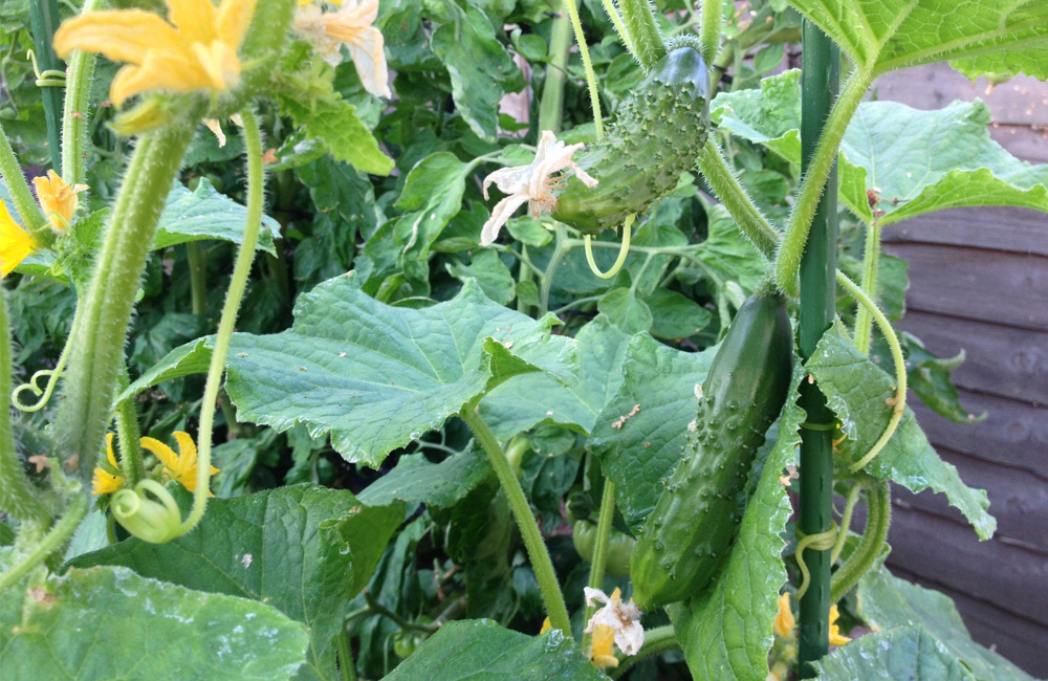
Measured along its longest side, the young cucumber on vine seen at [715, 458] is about 12.0 cm.
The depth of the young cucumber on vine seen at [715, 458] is 37.5 cm.
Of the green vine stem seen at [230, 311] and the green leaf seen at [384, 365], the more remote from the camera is the green leaf.
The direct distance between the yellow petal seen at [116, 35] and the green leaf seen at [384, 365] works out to 26.7 cm.
